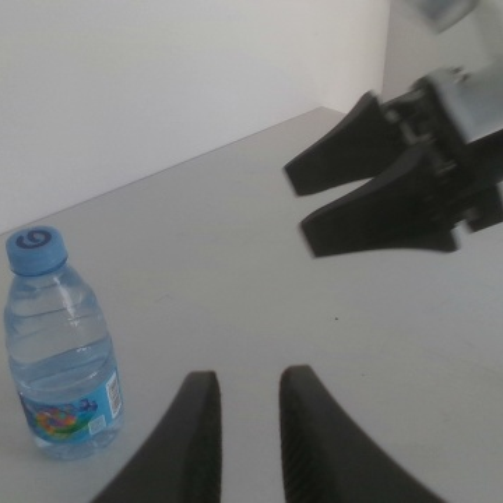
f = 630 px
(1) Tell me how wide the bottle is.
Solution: about 6.1 centimetres
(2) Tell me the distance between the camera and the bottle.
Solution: about 39.5 centimetres
